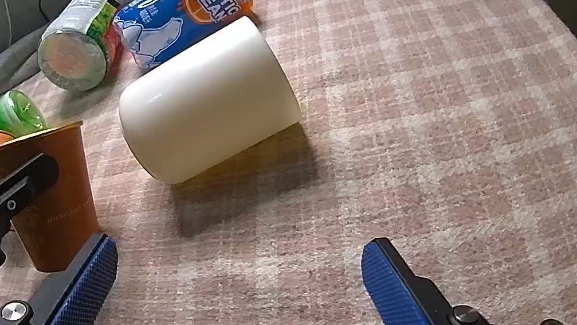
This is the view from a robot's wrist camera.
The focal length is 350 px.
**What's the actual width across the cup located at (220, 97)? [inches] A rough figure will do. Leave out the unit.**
3

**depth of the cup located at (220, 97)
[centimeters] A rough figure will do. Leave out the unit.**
19

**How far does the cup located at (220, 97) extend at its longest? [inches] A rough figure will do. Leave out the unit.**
4

